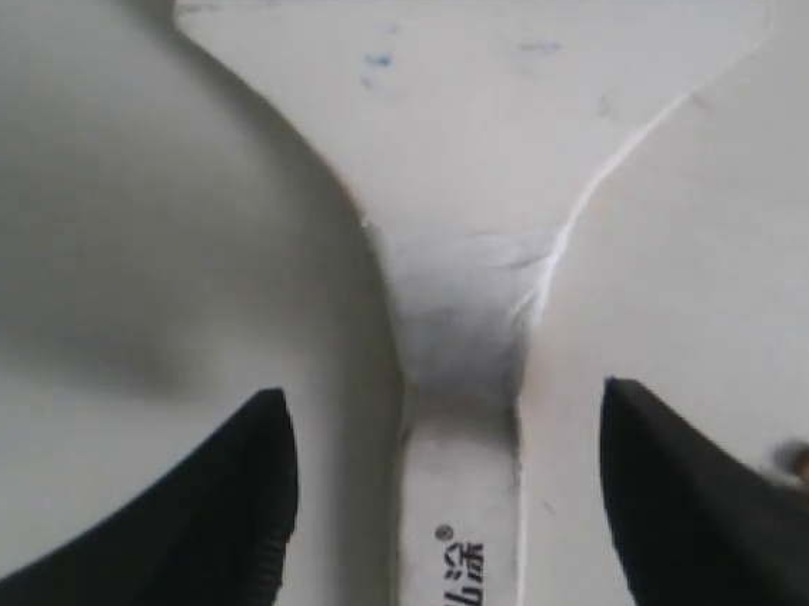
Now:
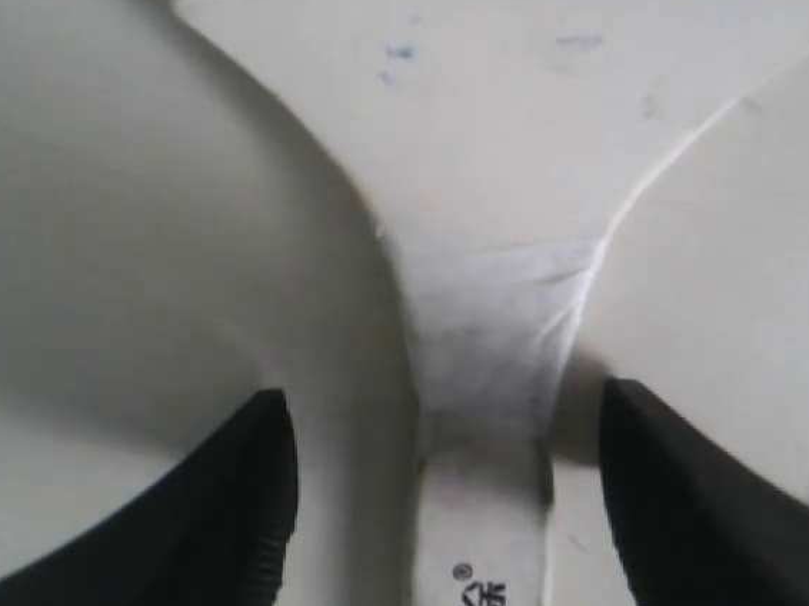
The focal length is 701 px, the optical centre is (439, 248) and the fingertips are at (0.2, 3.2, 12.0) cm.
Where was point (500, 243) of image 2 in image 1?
[473, 231]
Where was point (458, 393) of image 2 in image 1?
[438, 368]
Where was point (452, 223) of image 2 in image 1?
[426, 214]
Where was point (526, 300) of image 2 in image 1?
[497, 282]
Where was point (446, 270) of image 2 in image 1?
[425, 257]
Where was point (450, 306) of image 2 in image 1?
[430, 289]
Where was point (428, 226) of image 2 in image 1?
[405, 217]
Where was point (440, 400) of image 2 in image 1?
[422, 376]
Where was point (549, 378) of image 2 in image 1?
[519, 353]
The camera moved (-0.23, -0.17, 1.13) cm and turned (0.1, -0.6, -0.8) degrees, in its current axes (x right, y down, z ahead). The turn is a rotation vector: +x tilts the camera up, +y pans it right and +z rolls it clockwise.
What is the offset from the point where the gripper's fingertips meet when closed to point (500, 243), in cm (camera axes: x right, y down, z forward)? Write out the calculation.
Same point in image 1: (473, 231)
Lens distortion: small
Corrected for the turn = (473, 231) rotated by (-0.1, 0.6, 0.8) degrees = (481, 233)
Parallax in x = 481 - 500 = -19 px
Pixels from centre = 481 - 439 = 42 px
Depth = (focal length * move right - pixels from centre * move ahead) / parallax = (701 * (-0.23) - 42 * 1.13) / (-19) = (-161.23 - 47.46) / (-19) = -208.69 / (-19) = 11.0 cm
Right of the camera = (x - centre x) * depth / focal length = (500 - 439) * 11.0 / 701 = 1.0 cm
Down from the camera = (y - centre y) * depth / focal length = (243 - 248) * 11.0 / 701 = -0.1 cm
From the fingertips = (right, down, depth) - fingertips = (1.0, -0.1, 11.0) - (0.2, 3.2, 12.0) = (0.8, -3.3, -1.0) cm
If I closed now, would that point be between the fingertips? no
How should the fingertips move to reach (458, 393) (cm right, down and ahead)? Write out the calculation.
Same point in image 1: (438, 368)
Lens distortion: small
Corrected for the turn = (438, 368) rotated by (-0.1, 0.6, 0.8) degrees = (444, 369)
Parallax in y = 369 - 393 = -24 px
Pixels from centre = 369 - 248 = 121 px
Depth = (focal length * move down - pixels from centre * move ahead) / parallax = (701 * (-0.17) - 121 * 1.13) / (-24) = (-119.17 - 136.73) / (-24) = -255.9 / (-24) = 10.7 cm
Right of the camera = (x - centre x) * depth / focal length = (458 - 439) * 10.7 / 701 = 0.3 cm
Down from the camera = (y - centre y) * depth / focal length = (393 - 248) * 10.7 / 701 = 2.2 cm
From the fingertips = (right, down, depth) - fingertips = (0.3, 2.2, 10.7) - (0.2, 3.2, 12.0) = (0.1, -1.0, -1.3) cm
If I closed now, would that point be between the fingertips? maybe
